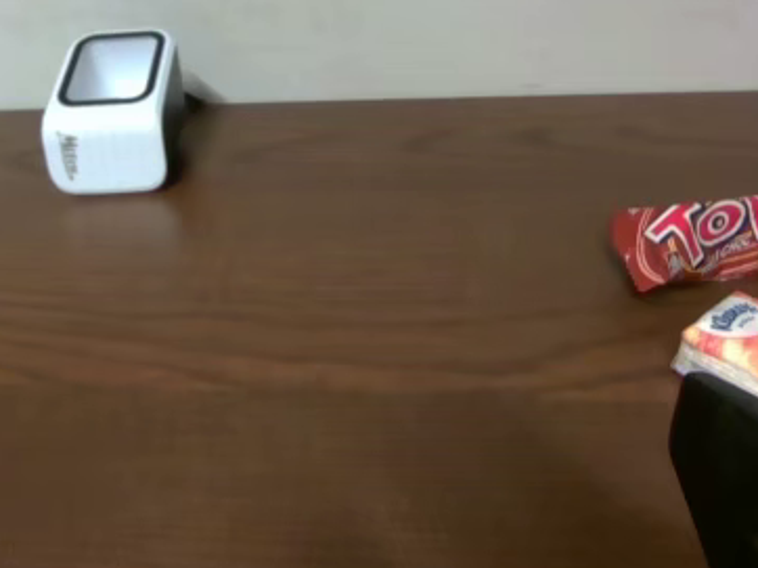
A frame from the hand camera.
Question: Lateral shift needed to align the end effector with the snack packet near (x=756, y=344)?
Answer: Right: 18.8 cm

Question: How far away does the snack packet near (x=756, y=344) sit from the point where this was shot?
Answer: 28.5 cm

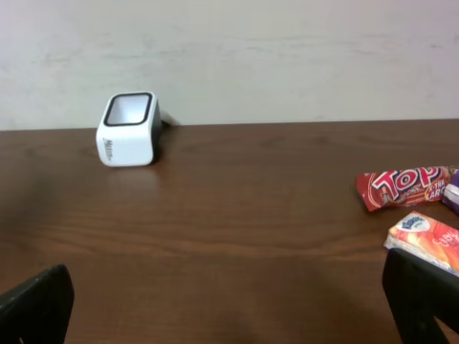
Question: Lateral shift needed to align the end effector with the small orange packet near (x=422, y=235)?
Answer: Right: 18.8 cm

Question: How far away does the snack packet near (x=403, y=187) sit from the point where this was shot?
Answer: 34.9 cm

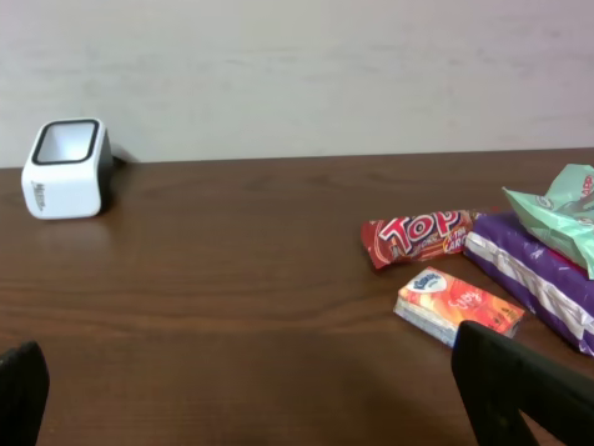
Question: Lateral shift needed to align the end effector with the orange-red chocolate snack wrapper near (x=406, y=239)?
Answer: Right: 14.9 cm

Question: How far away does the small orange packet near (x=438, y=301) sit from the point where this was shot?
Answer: 29.7 cm

